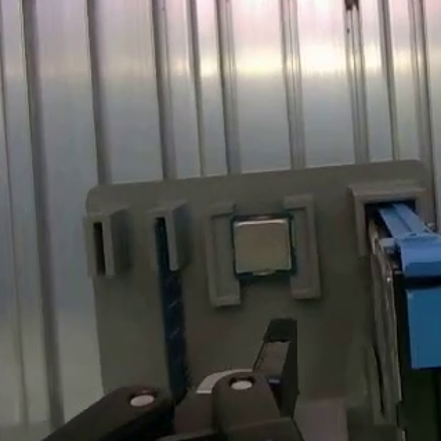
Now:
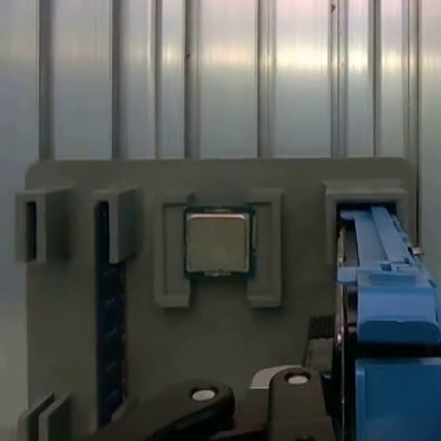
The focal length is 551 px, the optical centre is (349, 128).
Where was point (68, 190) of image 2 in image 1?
[126, 209]
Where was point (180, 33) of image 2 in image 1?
[215, 63]
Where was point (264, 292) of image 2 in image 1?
[305, 286]
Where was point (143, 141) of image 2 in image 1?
[189, 160]
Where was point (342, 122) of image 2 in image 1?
[363, 132]
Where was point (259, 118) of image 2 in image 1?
[289, 133]
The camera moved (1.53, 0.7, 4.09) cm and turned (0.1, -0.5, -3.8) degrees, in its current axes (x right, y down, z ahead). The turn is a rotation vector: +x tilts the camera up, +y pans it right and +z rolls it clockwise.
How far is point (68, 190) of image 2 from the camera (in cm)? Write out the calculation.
Same point in image 1: (126, 209)
Lens distortion: small
Without the rotation = (126, 209) rotated by (-0.1, 0.5, 3.8) degrees = (127, 195)
Parallax in x = 127 - 68 = 59 px
Pixels from centre = 127 - 349 = -222 px
Depth = (focal length * move right - pixels from centre * move ahead) / parallax = (551 * 1.53 - (-222) * 4.09) / 59 = (843.03 - (-907.98)) / 59 = 1751.01 / 59 = 29.7 cm
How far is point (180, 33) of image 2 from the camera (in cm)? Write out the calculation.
Same point in image 1: (215, 63)
Lens distortion: small
Without the rotation = (215, 63) rotated by (-0.1, 0.5, 3.8) degrees = (225, 56)
Parallax in x = 225 - 180 = 45 px
Pixels from centre = 225 - 349 = -124 px
Depth = (focal length * move right - pixels from centre * move ahead) / parallax = (551 * 1.53 - (-124) * 4.09) / 45 = (843.03 - (-507.16)) / 45 = 1350.19 / 45 = 30.0 cm
